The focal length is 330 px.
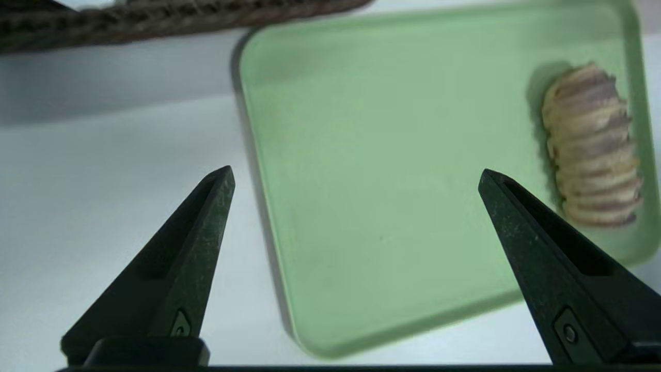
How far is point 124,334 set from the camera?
0.204 ft

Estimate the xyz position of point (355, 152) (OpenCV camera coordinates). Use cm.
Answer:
(2.1, -3.0, 27.6)

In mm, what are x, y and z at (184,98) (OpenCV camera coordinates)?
(-110, -68, 251)

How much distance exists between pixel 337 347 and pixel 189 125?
0.707ft

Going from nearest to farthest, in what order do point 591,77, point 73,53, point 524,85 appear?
point 73,53, point 591,77, point 524,85

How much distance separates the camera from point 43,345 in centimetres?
23.7

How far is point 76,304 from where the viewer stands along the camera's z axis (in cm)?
24.0

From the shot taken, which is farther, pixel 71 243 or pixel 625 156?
pixel 625 156

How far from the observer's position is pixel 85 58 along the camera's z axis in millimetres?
237

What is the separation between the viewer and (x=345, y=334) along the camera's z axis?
280mm

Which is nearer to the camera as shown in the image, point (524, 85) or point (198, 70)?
point (198, 70)

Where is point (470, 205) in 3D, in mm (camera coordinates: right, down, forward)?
(126, 15, 299)

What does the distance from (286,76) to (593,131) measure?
10.17 inches

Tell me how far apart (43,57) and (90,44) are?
31mm

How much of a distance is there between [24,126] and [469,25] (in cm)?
35.7

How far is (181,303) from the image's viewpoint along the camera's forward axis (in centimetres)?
7.7

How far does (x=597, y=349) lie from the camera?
6.9cm

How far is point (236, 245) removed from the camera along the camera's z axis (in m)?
0.263

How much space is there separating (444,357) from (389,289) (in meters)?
0.087

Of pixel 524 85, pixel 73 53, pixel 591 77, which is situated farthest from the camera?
pixel 524 85

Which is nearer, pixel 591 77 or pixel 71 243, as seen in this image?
pixel 71 243

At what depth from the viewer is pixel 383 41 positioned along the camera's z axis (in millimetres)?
278

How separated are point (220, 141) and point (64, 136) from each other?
0.351ft
